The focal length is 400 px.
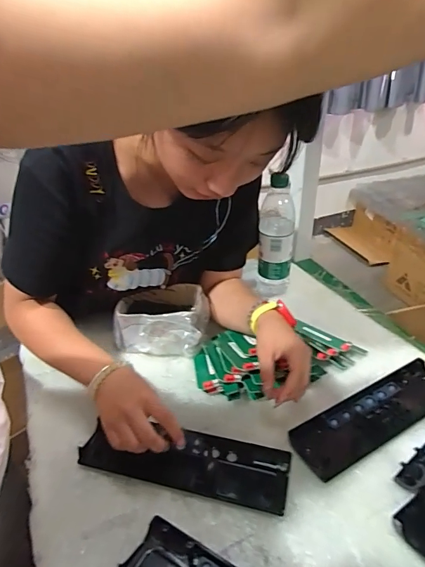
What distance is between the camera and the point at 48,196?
0.506m

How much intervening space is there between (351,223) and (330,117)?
710 millimetres

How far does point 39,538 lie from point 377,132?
2.593 meters

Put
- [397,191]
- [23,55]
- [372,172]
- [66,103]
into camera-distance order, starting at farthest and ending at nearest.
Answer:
[372,172], [397,191], [66,103], [23,55]

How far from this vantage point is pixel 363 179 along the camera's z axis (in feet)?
8.576

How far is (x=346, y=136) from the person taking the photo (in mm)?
2472

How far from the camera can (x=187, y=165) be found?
16.94 inches

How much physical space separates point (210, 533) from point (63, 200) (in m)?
0.422

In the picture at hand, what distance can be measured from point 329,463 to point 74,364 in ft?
1.089

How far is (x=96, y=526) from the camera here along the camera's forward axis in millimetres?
435

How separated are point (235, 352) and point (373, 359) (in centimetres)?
21.7

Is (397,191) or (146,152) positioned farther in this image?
(397,191)

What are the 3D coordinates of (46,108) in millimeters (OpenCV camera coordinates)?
(-83, -87, 202)

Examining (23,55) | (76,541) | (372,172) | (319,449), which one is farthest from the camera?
(372,172)

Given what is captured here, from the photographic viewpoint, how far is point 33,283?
640 mm

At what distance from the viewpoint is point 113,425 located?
45.6 cm

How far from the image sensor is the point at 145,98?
0.208m

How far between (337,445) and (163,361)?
0.920 ft

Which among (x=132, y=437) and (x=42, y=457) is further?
(x=42, y=457)

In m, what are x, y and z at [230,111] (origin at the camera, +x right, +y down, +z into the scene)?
(0.011, -0.101, 0.239)

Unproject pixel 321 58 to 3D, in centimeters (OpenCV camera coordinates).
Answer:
(6.2, -12.7, 22.8)

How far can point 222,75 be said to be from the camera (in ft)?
0.671
